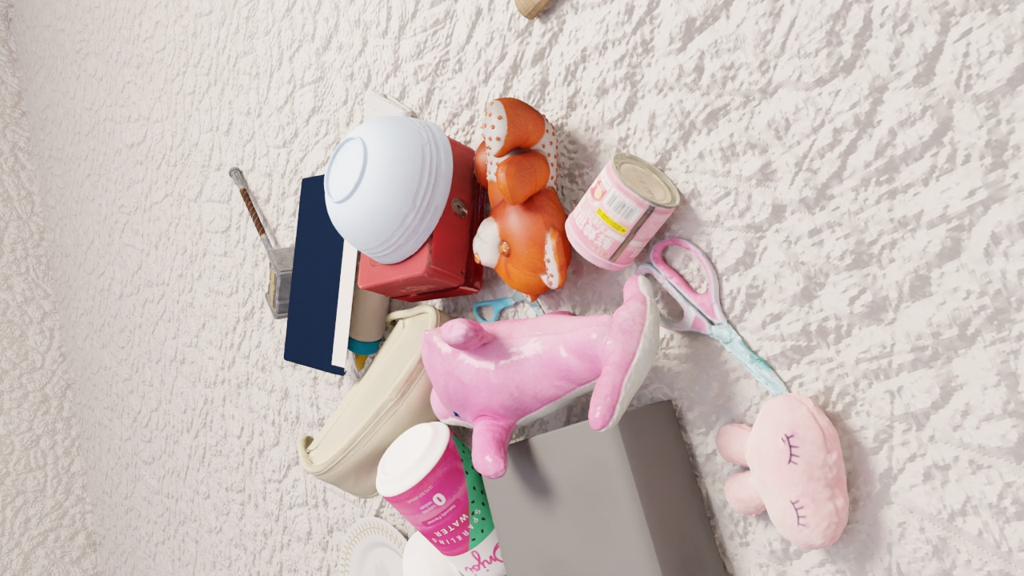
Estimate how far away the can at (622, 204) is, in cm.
60.8
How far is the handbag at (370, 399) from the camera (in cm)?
81.8
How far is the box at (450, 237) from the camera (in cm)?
78.3
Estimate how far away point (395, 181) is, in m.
0.683
